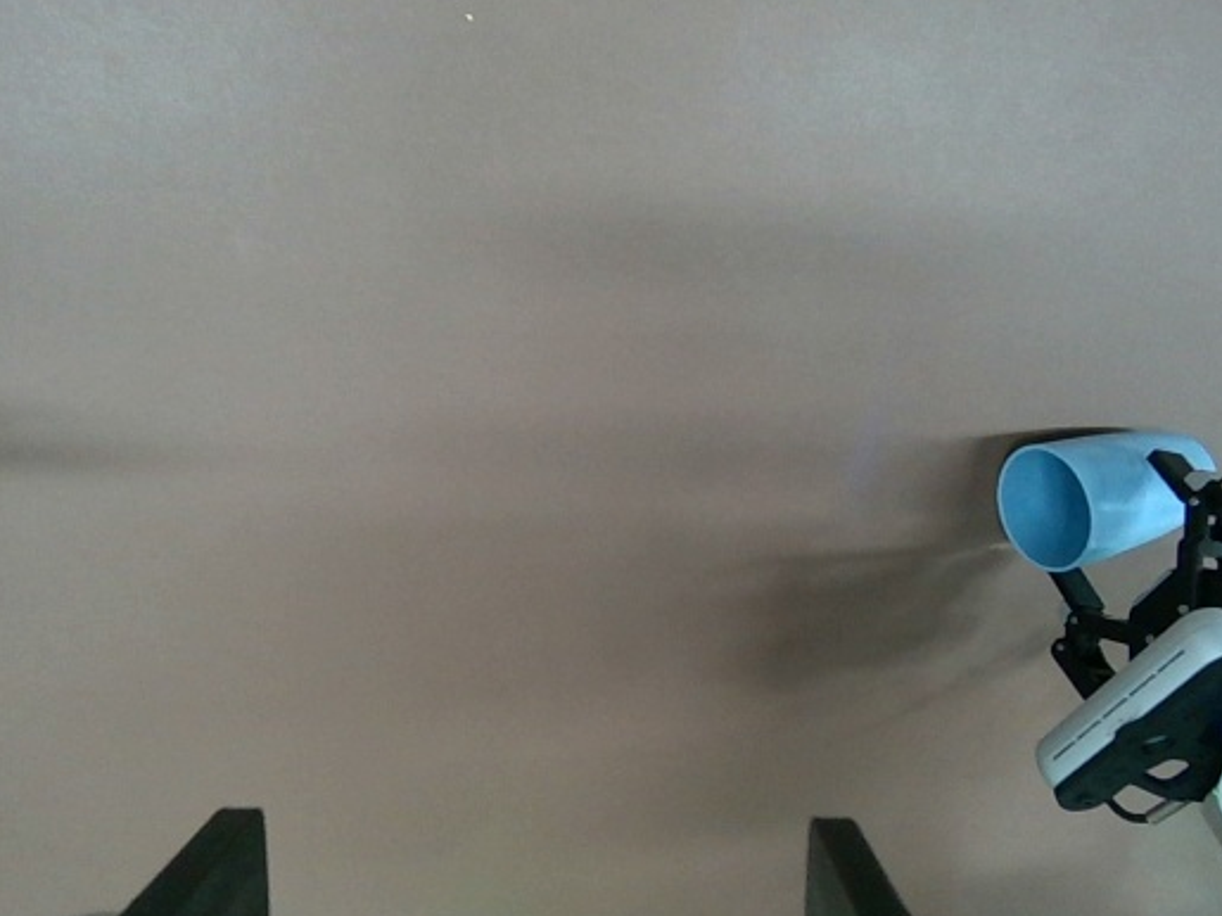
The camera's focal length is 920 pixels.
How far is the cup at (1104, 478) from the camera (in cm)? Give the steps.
Physical span ≈ 7.0 cm
Endpoints: (1097, 435), (1118, 554)
Span in pixels = √((1118 − 1097)² + (554 − 435)²) = 121 px
Distance = focal length × physical span ÷ span in pixels = 920 × 7.0 ÷ 121 = 53.2 cm
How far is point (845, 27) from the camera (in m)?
0.461
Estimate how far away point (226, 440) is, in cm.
47.4
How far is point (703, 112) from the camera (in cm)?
46.3
